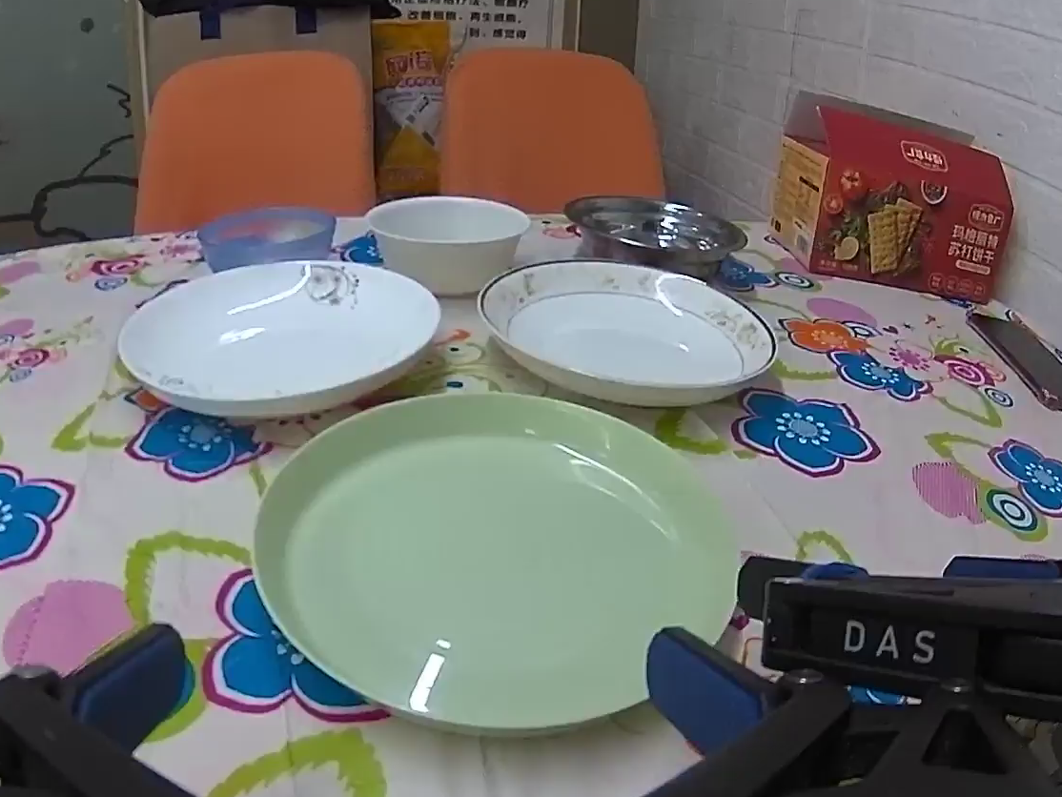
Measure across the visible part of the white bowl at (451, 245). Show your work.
Physical span ≈ 8.9 cm
Edge pixels: (377, 245), (518, 245)
Span in pixels = 518 - 377 = 141 px
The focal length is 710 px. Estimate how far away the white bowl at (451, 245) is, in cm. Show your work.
Depth = focal length * physical span / span in pixels = 710 * 8.9 / 141 = 44.8 cm
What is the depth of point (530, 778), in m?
0.185
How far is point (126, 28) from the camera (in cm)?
118.8
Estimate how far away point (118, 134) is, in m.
1.326
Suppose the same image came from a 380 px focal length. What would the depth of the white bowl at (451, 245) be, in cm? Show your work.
Depth = focal length * physical span / span in pixels = 380 * 8.9 / 141 = 24.0 cm
